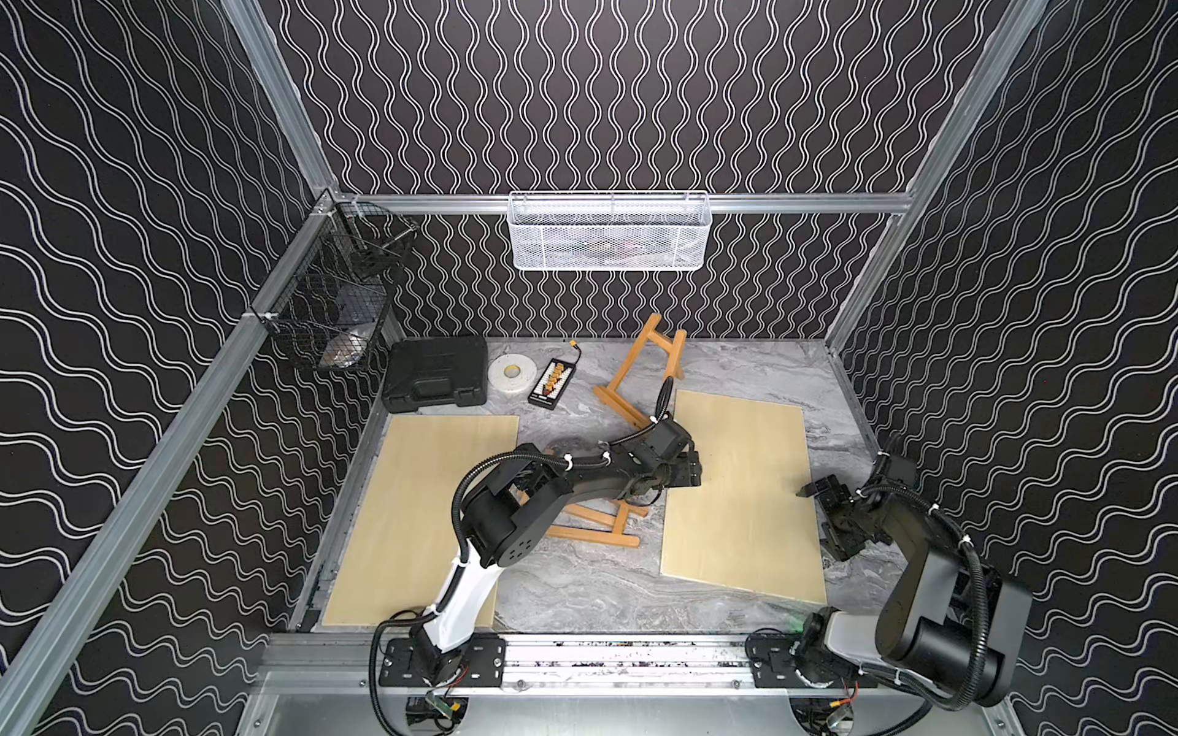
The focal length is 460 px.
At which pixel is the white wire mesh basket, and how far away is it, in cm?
(623, 226), 61.1 cm
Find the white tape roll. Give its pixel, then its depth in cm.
(512, 375), 115.2 cm
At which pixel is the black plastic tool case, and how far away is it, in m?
(422, 373), 1.082 m
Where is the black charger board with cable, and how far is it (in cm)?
(546, 392), 110.0 cm
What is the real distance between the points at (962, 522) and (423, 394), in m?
1.114
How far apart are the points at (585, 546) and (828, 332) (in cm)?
88.0
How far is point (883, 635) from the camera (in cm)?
47.3
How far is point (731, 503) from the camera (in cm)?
94.0
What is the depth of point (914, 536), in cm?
54.2
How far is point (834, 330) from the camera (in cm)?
122.7
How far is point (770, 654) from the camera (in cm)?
76.2
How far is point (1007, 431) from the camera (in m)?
0.733
